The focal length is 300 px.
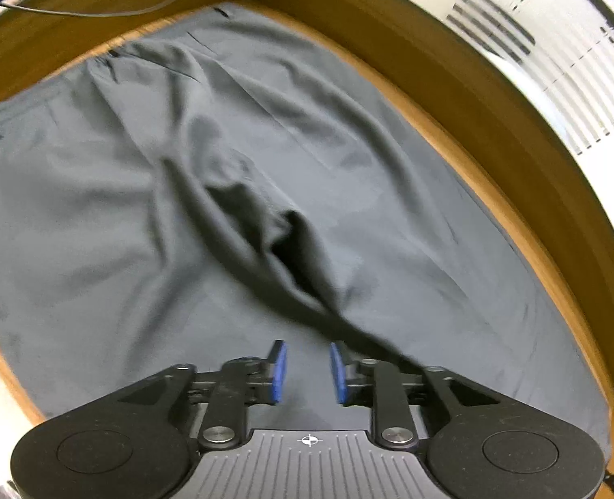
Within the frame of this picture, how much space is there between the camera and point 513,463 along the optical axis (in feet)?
0.123

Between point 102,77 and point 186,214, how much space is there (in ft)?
0.646

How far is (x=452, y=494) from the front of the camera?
1.39 inches

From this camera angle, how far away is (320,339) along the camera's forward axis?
0.667 feet

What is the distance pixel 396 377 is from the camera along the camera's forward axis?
3.35 inches

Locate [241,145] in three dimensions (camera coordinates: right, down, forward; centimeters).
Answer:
(-5.6, -8.8, 24.2)

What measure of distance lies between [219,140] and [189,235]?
0.274ft

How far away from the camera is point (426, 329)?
0.754 feet

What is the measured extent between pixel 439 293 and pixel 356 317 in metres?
0.095

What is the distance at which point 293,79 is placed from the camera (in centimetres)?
29.6

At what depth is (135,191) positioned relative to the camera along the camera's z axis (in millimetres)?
197

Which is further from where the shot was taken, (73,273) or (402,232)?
(402,232)

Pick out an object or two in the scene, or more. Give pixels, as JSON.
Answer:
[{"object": "grey garment", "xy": [240, 202]}, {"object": "wooden bench", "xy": [467, 153]}]

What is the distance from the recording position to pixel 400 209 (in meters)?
0.272

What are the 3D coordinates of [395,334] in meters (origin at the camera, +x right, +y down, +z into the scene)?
(0.067, 0.063, 0.215)

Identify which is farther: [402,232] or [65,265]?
[402,232]

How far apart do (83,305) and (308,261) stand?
0.160m

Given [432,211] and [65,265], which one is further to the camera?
[432,211]
